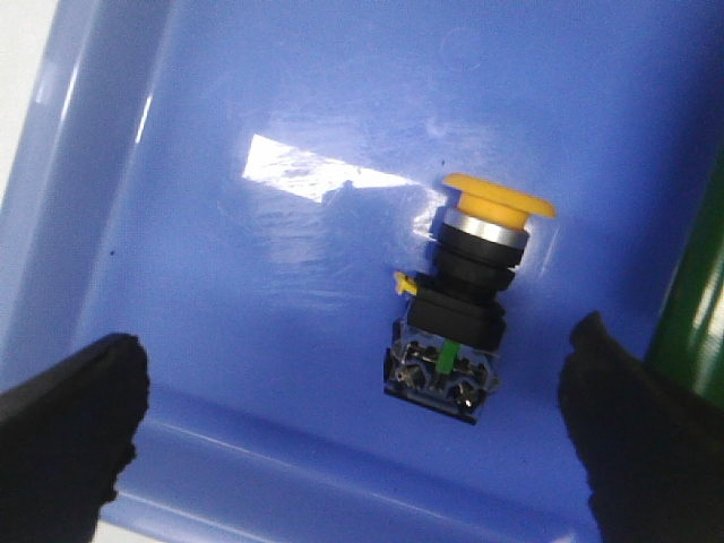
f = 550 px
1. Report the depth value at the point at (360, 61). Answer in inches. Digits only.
8.2
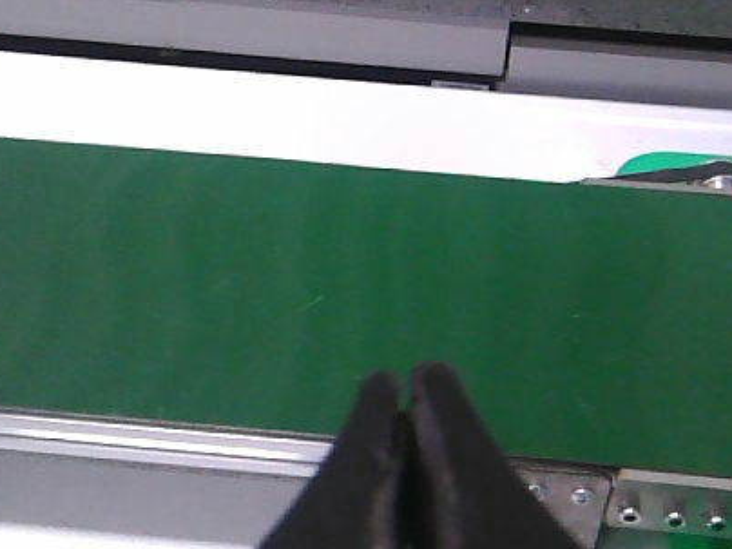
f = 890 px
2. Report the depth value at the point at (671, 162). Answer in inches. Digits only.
18.8
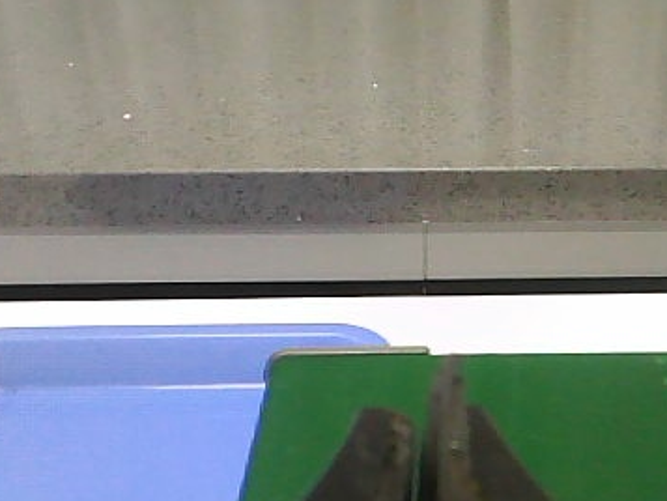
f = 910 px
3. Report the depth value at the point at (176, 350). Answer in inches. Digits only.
21.6
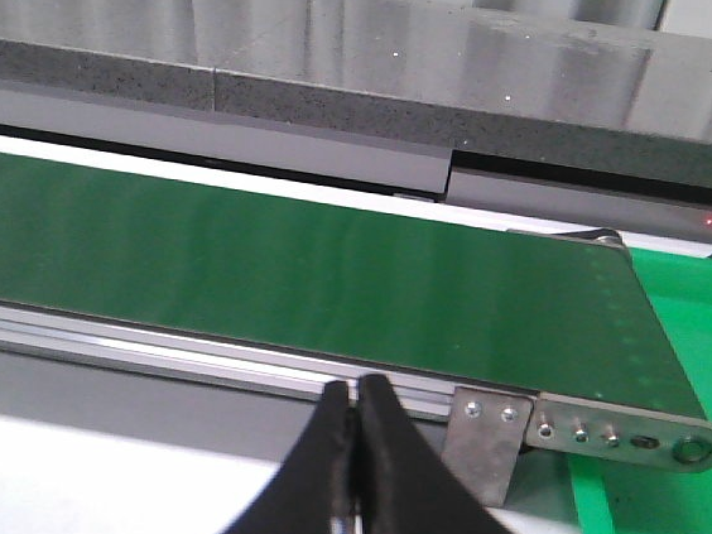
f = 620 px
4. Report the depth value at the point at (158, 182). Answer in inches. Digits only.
15.9
